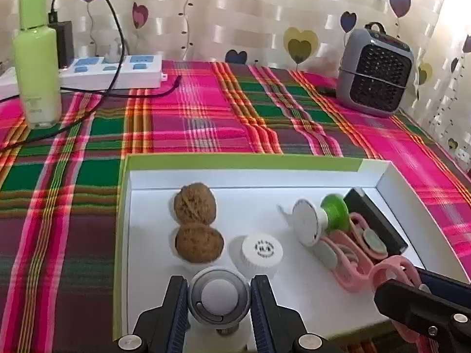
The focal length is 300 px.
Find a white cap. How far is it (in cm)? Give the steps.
Position in the image: (260, 251)
Endpoints: (240, 255), (282, 255)
Size in the image = 282 - 240 = 42 px
Real size ≈ 2.6 cm
Distance from the camera = focal length · real size / size in the image = 300 · 2.6 / 42 = 18.6 cm
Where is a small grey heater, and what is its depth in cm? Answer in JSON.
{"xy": [377, 64], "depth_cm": 35.5}
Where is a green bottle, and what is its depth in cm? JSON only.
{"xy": [35, 49], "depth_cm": 22.0}
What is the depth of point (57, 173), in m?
0.233
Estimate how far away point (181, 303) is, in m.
0.102
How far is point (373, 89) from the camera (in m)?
0.379
